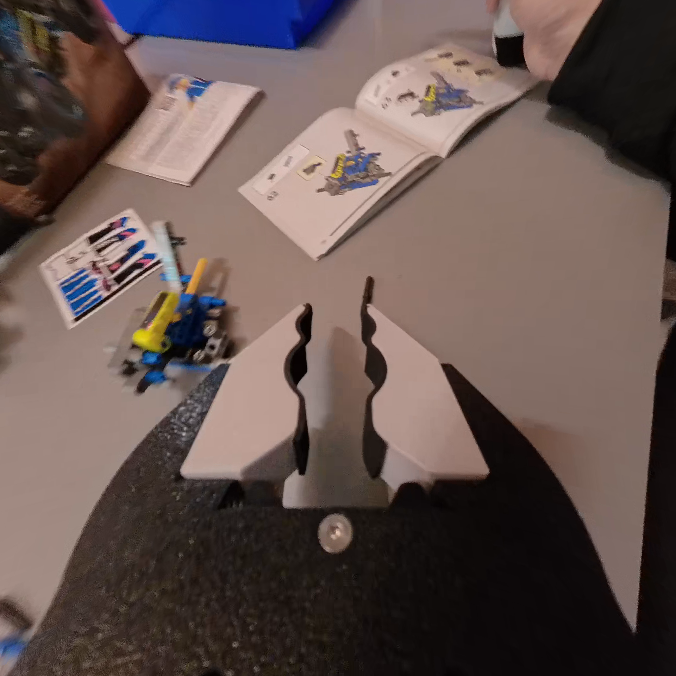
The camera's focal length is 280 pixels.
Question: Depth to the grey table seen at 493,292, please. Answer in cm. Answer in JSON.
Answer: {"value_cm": 17.9}

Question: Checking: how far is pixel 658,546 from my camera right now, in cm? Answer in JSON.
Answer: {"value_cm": 12.5}

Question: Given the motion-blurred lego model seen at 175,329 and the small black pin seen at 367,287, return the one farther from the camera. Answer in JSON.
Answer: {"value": "small black pin"}

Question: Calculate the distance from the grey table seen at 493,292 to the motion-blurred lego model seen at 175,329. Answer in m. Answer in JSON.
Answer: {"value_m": 0.191}

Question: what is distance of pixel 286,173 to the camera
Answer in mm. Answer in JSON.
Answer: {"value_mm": 234}

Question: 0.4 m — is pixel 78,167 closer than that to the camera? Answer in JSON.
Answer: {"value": true}

